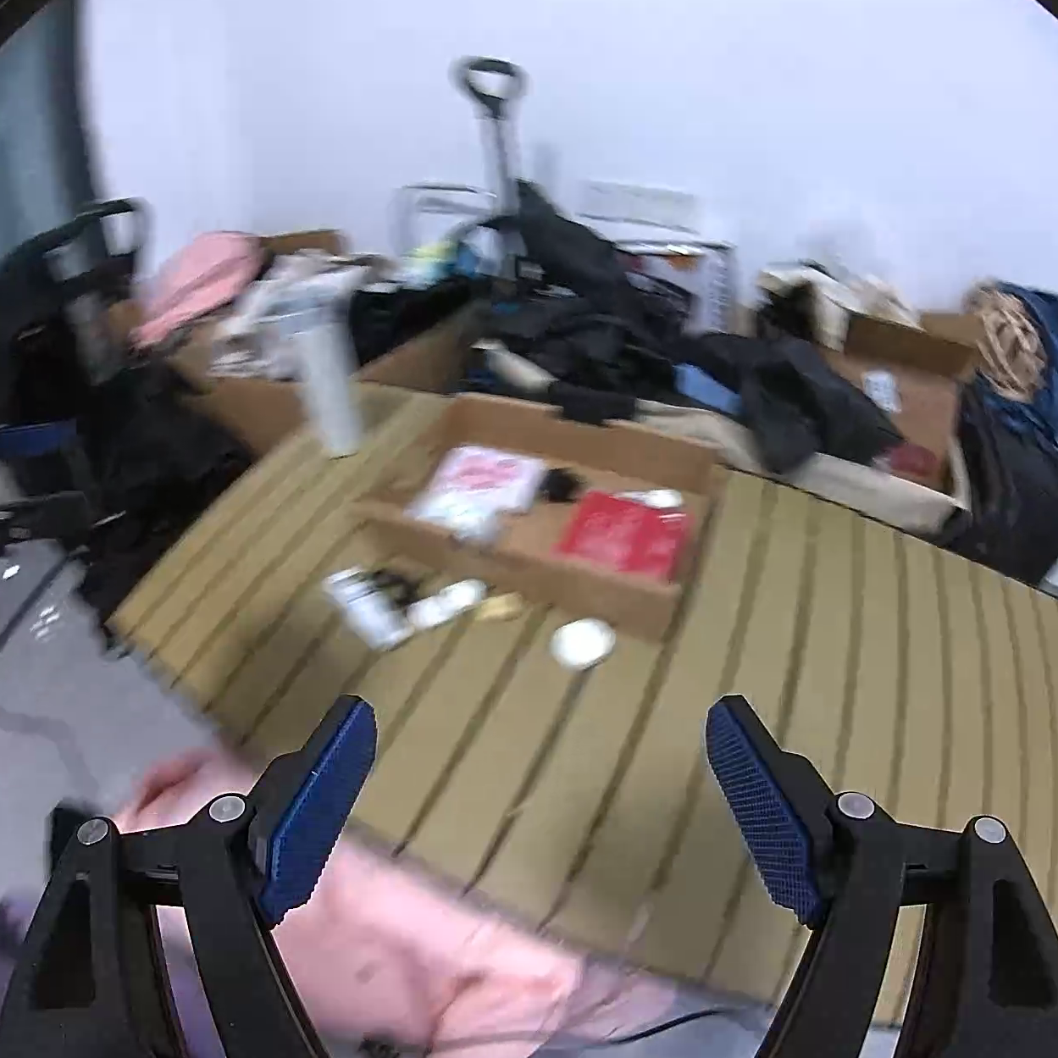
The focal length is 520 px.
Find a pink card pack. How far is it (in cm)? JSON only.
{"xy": [479, 484], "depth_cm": 56.0}
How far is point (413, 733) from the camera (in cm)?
39.4
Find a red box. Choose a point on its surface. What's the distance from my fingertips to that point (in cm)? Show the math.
Where the fingertips would meet: pixel (545, 705), depth: about 12.9 cm
Red box: pixel (623, 530), depth: about 47.8 cm
Ahead = object depth - fingertip depth = 47.8 - 12.9 = 34.9 cm
Right of the fingertips: about 7.5 cm
Down from the fingertips: about -6.5 cm
Distance = sqrt(ahead^2 + right^2 + down^2) = sqrt(34.9^2 + 7.5^2 + (-6.5)^2) = 36.3 cm
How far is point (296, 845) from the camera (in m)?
0.070
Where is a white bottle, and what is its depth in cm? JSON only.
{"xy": [331, 386], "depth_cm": 56.6}
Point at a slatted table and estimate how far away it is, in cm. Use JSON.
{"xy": [890, 666], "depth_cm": 41.1}
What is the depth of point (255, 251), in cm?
109.6
